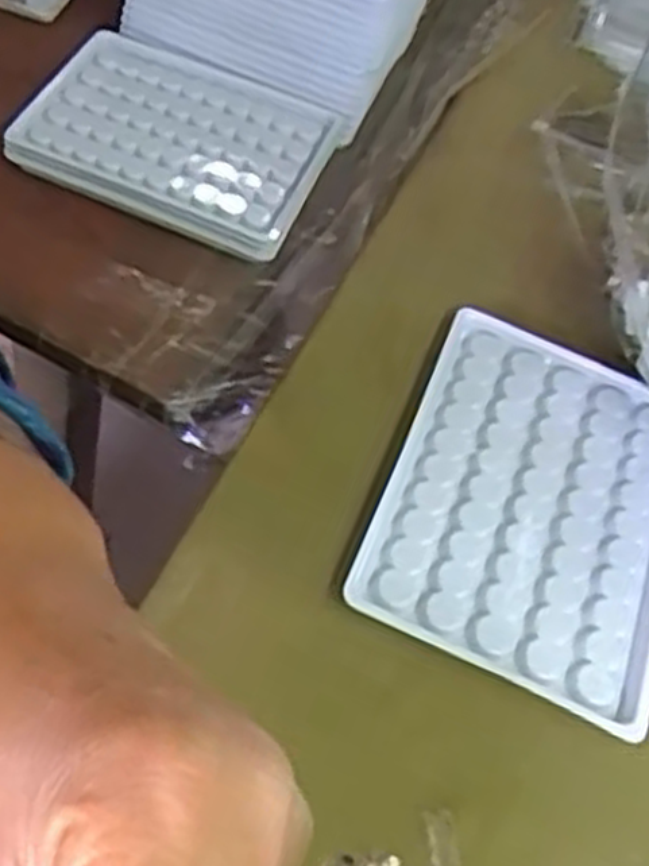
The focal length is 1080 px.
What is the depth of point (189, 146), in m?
0.49
